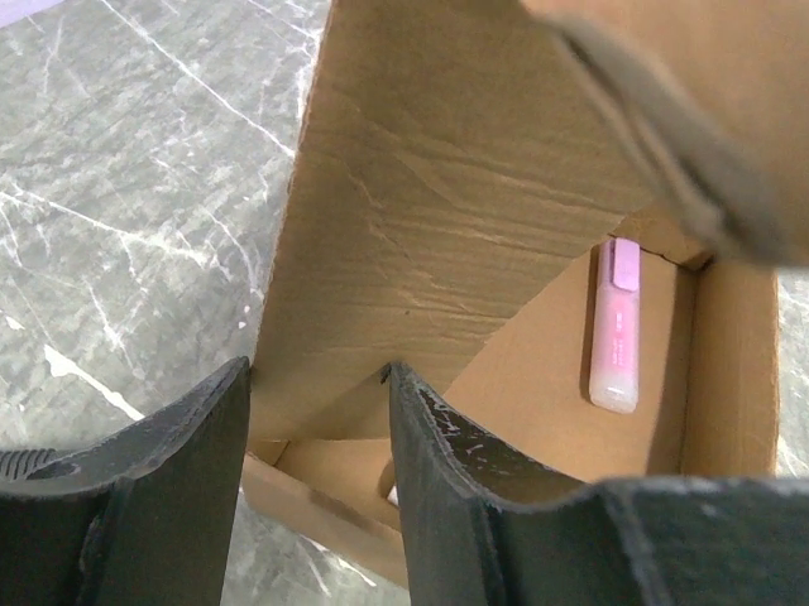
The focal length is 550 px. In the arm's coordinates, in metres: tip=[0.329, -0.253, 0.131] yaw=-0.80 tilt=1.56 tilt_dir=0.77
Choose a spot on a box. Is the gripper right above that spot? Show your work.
Box: pixel (464, 179)
Going straight down, the gripper lands at: (320, 370)
Error right in the image ≈ 0.023 m
Error up in the image ≈ -0.002 m
Image right, in the arm's axes = (cos(yaw), sin(yaw)) = (cos(-0.80), sin(-0.80)) = (0.697, -0.717)
Image up, in the arm's axes = (-sin(yaw), cos(yaw)) = (0.717, 0.697)
Move = error right · image right + error up · image up = 0.023 · (0.697, -0.717) + (-0.002) · (0.717, 0.697) = (0.015, -0.018) m
Goal = tip + move = (0.329, -0.253) + (0.015, -0.018) = (0.344, -0.271) m
Length of the move = √(0.015² + (-0.018)²) = 0.023 m
Lined up (within 0.02 m)? 0.023 ≥ 0.02, so no
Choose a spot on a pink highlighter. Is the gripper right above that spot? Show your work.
Pink highlighter: pixel (613, 362)
Going straight down, the gripper lands at: (320, 370)
Error right in the image ≈ 0.154 m
Error up in the image ≈ 0.075 m
Image right, in the arm's axes = (cos(yaw), sin(yaw)) = (cos(-0.80), sin(-0.80)) = (0.697, -0.717)
Image up, in the arm's axes = (-sin(yaw), cos(yaw)) = (0.717, 0.697)
Move = error right · image right + error up · image up = 0.154 · (0.697, -0.717) + 0.075 · (0.717, 0.697) = (0.161, -0.058) m
Goal = tip + move = (0.329, -0.253) + (0.161, -0.058) = (0.490, -0.311) m
Length of the move = √(0.161² + (-0.058)²) = 0.171 m
Lined up (within 0.02 m)? 0.171 ≥ 0.02, so no
